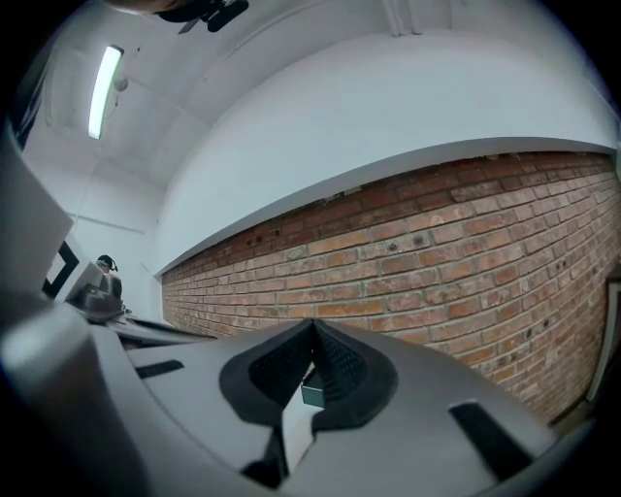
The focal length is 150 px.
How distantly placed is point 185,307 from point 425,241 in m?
1.802

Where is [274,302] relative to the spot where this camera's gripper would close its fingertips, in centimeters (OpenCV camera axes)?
(-15.8, 18.7, 50.7)

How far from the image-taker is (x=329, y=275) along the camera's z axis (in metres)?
0.522

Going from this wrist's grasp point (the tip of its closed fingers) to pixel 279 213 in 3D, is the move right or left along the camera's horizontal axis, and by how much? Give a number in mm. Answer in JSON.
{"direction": "left", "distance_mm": 126}

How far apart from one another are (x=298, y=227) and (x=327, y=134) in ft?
1.266

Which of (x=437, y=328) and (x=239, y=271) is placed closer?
(x=437, y=328)

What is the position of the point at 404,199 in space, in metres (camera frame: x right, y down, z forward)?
(0.319, -0.167, 0.444)

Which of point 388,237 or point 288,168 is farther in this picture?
point 288,168

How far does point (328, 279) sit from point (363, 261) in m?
0.139

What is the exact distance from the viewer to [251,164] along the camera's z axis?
2.096 ft

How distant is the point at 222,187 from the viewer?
0.738 metres

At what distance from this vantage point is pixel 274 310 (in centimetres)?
60.6

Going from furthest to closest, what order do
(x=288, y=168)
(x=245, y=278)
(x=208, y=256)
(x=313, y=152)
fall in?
(x=208, y=256)
(x=245, y=278)
(x=288, y=168)
(x=313, y=152)

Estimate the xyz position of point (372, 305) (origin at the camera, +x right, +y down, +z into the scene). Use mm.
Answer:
(196, 186, 438)

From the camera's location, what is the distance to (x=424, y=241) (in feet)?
1.302

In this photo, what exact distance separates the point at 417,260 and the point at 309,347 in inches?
17.69

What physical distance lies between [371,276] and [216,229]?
743mm

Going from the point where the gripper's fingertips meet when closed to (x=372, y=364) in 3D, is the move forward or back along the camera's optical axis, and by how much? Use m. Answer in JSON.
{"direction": "back", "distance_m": 0.055}

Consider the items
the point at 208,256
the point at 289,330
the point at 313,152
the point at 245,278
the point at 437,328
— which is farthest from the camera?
the point at 208,256

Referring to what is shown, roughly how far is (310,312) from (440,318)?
0.438 meters

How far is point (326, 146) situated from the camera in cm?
45.2

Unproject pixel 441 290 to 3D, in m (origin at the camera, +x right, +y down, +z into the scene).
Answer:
(0.391, 0.130, 0.349)

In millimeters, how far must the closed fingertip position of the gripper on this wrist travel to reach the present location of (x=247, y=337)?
44

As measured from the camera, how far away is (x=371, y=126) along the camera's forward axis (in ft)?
1.274

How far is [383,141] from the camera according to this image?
0.362 m

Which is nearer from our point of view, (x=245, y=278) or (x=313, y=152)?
(x=313, y=152)

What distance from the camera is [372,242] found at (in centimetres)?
47.4
